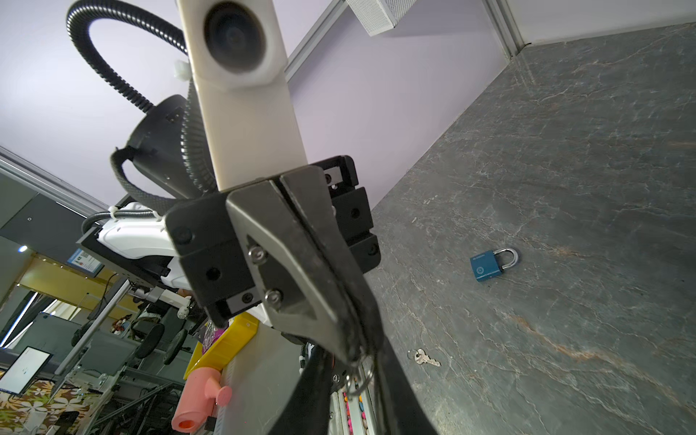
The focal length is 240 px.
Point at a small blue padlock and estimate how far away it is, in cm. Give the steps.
Location: (487, 269)
Opposite edges: (491, 250), (499, 274)
Size in the image = sqrt((499 - 491)^2 + (274 - 250)^2) = 25 px
Actual size: about 3.5 cm
Distance = focal length * actual size / size in the image = 240 * 3.5 / 25 = 33.6 cm
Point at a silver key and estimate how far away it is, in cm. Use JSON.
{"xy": [421, 358], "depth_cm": 36.5}
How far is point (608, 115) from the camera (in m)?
0.365
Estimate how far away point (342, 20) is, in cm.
56.5
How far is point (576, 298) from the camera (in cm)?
27.6
